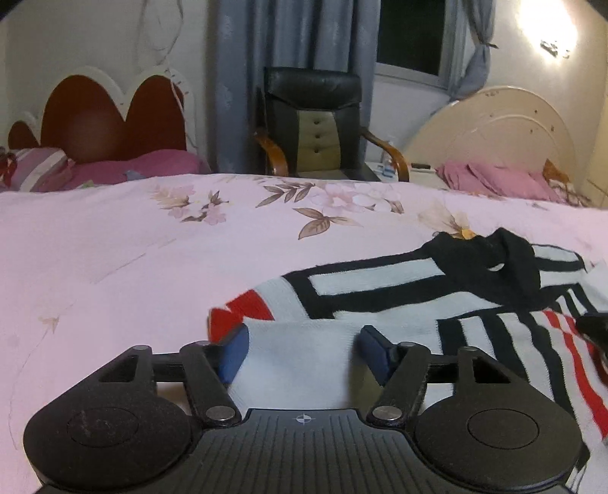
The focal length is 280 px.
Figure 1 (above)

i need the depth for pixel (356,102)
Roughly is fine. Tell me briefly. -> It's roughly 115cm from the lens.
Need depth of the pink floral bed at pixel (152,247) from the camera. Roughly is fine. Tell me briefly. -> It's roughly 22cm from the lens.
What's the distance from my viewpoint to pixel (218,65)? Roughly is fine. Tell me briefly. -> Approximately 103cm.
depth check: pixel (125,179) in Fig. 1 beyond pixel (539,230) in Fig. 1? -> Yes
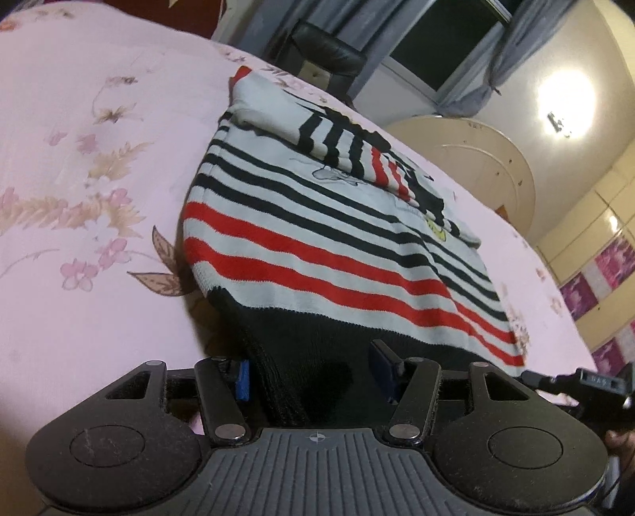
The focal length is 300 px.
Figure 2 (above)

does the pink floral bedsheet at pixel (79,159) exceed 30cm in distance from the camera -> No
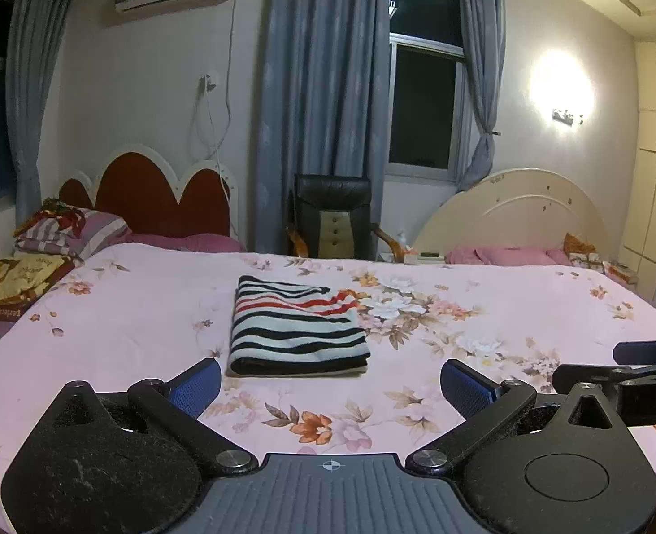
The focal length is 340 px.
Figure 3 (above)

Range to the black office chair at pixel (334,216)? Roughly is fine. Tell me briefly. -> Its depth is about 187cm.
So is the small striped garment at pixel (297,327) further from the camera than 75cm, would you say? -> No
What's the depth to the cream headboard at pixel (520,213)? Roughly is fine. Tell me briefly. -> Around 218cm.
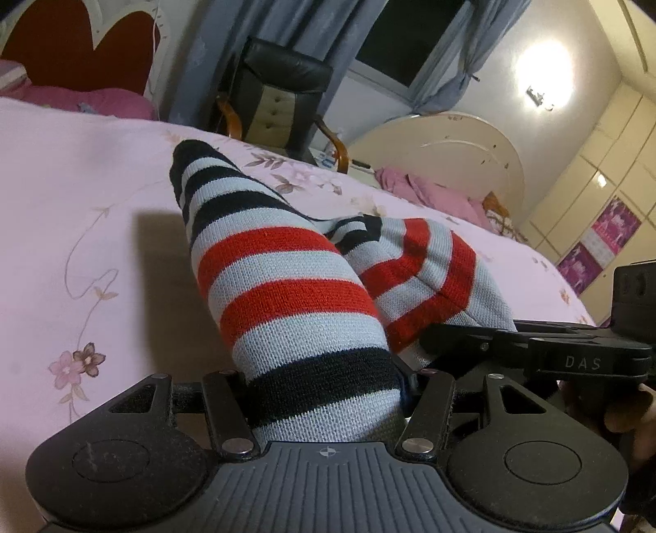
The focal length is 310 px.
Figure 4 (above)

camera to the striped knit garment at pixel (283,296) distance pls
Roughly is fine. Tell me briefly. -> Looks like 11cm.
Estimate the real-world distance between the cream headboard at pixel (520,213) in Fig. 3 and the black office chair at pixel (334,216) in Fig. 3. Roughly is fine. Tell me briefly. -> Somewhere around 143cm.
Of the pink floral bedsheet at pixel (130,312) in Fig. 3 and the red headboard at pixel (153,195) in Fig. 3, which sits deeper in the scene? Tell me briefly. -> It would be the red headboard.
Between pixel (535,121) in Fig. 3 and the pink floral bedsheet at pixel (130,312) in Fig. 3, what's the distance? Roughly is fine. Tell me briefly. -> Roughly 266cm.
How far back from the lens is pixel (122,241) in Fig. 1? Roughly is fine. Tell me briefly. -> It's 22cm away.
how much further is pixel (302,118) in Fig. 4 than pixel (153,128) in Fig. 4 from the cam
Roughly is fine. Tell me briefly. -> 95cm, approximately.
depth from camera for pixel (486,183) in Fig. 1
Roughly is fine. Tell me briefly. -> 139cm.
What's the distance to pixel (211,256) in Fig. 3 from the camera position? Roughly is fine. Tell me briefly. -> It's about 92cm away.
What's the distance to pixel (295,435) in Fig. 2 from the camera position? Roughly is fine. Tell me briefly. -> Approximately 6cm.
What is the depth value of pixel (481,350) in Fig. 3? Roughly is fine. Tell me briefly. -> Roughly 58cm from the viewpoint.
